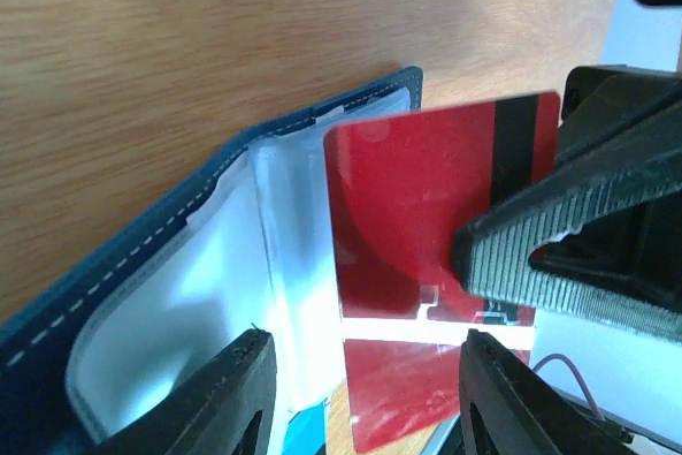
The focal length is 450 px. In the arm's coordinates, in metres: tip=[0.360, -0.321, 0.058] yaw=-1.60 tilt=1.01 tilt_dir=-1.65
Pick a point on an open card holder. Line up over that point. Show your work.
Open card holder: at (173, 302)
Spot straight below the gripper: (352, 346)
Offset right in the picture: about -0.017 m
Offset up in the picture: about 0.008 m
Picture right, in the arm's axes = (cos(yaw), sin(yaw)) = (cos(-1.60), sin(-1.60)) = (-0.029, -1.000)
Picture up, in the arm's axes = (-sin(yaw), cos(yaw)) = (1.000, -0.029)
Move = offset right * picture right + offset up * picture up = -0.017 * (-0.029, -1.000) + 0.008 * (1.000, -0.029) = (0.008, 0.017) m
Target = tip + move = (0.360, -0.321) + (0.008, 0.017) = (0.368, -0.304) m
Length of the move = sqrt(0.008^2 + 0.017^2) = 0.019 m
Lined up before the move (within 0.02 m)? 0.019 < 0.02, so yes
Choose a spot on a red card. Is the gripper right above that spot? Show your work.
Red card: at (414, 209)
Spot straight below the gripper: (352, 346)
Offset right in the picture: about 0.015 m
Offset up in the picture: about 0.028 m
Picture right, in the arm's axes = (cos(yaw), sin(yaw)) = (cos(-1.60), sin(-1.60)) = (-0.029, -1.000)
Picture up, in the arm's axes = (-sin(yaw), cos(yaw)) = (1.000, -0.029)
Move = offset right * picture right + offset up * picture up = 0.015 * (-0.029, -1.000) + 0.028 * (1.000, -0.029) = (0.028, -0.016) m
Target = tip + move = (0.360, -0.321) + (0.028, -0.016) = (0.388, -0.337) m
Length of the move = sqrt(0.028^2 + (-0.016)^2) = 0.032 m
Lined up (within 0.02 m)? 0.032 >= 0.02, so no
